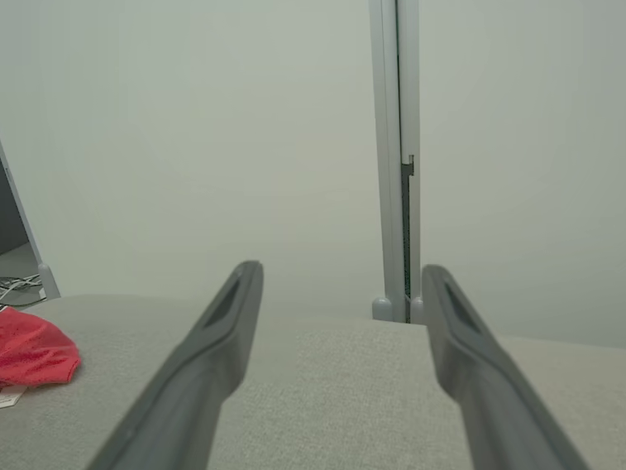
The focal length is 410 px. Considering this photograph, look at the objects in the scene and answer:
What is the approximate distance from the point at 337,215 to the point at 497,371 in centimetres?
65.8

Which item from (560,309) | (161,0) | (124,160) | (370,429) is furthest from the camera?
(124,160)

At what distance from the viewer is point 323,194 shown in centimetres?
72.3

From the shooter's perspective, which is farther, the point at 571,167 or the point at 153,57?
the point at 153,57

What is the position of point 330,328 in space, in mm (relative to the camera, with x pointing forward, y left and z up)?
(444, -20, -104)

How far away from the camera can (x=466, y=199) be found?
0.63 meters

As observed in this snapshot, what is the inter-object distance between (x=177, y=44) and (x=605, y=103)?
27.36 inches

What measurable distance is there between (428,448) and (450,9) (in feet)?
1.83

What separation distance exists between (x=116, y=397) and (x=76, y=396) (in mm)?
41

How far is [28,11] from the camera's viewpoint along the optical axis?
876 millimetres

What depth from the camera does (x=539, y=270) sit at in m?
0.61

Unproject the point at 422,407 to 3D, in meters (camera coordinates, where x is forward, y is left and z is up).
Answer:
(0.300, -0.085, -0.134)

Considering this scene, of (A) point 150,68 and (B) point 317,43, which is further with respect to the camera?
(A) point 150,68

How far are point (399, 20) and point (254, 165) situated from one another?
0.35 meters

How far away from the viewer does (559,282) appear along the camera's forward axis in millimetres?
607

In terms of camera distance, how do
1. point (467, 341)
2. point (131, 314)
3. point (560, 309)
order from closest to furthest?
point (467, 341) < point (131, 314) < point (560, 309)

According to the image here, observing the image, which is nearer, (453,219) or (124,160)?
(453,219)

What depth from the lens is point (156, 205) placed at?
907mm

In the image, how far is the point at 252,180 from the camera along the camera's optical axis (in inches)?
30.65

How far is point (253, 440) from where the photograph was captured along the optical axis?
0.949 feet

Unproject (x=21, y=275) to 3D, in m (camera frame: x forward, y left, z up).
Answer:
(1.784, 1.237, -0.176)

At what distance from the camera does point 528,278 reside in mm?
628

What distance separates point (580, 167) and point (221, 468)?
0.58 m
